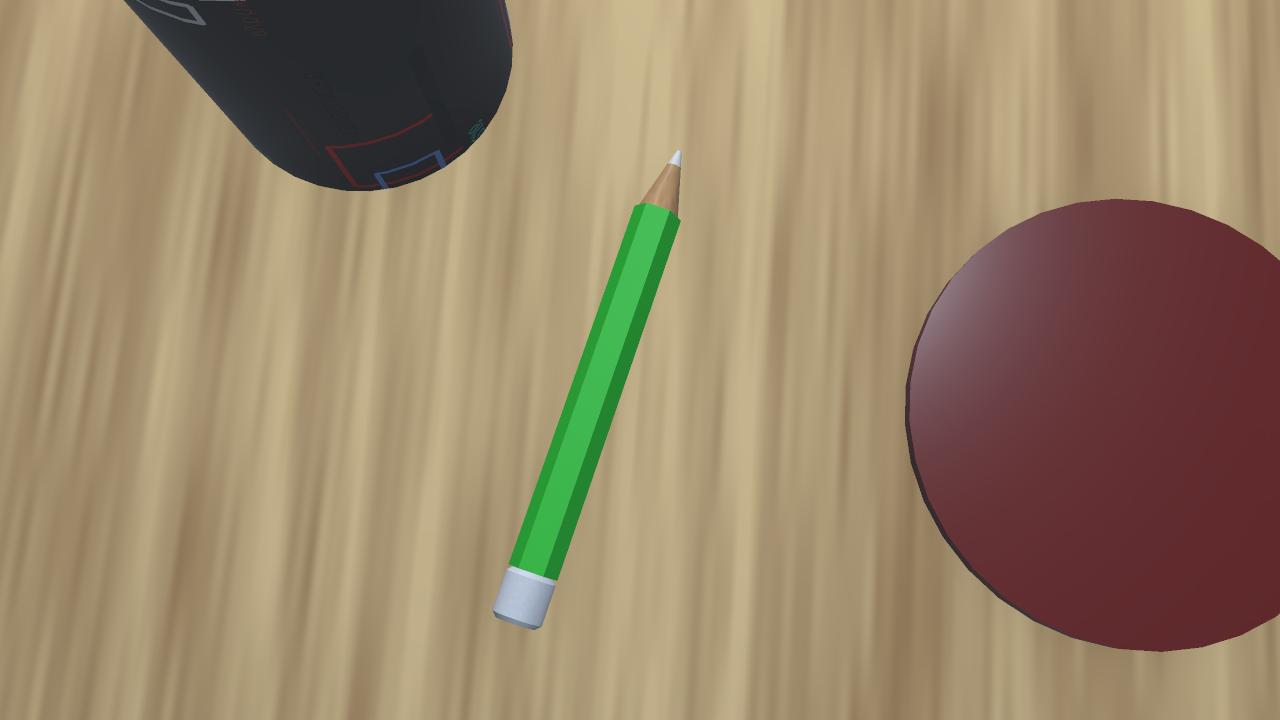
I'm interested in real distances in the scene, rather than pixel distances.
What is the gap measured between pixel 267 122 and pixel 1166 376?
178 millimetres

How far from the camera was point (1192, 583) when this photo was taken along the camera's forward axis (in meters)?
0.218

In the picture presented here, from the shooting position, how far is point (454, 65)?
0.657 ft

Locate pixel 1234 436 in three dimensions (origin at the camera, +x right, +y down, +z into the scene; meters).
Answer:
(0.117, 0.015, 0.224)

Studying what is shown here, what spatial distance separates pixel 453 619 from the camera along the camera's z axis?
0.723 feet

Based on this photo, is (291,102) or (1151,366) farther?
(1151,366)

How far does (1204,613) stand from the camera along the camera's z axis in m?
0.217

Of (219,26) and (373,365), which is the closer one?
(219,26)

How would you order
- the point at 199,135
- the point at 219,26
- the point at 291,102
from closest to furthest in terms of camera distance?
the point at 219,26 → the point at 291,102 → the point at 199,135

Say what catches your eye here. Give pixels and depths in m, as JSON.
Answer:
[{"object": "coaster", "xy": [1109, 423], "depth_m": 0.224}]

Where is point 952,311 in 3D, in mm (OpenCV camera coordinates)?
(63, -10, 228)

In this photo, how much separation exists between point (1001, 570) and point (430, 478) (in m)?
0.113

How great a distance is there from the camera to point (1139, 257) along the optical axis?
230 millimetres

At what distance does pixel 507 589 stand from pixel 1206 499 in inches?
5.38

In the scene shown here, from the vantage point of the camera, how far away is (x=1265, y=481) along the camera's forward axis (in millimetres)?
222

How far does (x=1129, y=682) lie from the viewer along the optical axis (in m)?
0.219

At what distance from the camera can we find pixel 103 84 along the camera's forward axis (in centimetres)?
24.1

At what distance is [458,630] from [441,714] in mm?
16
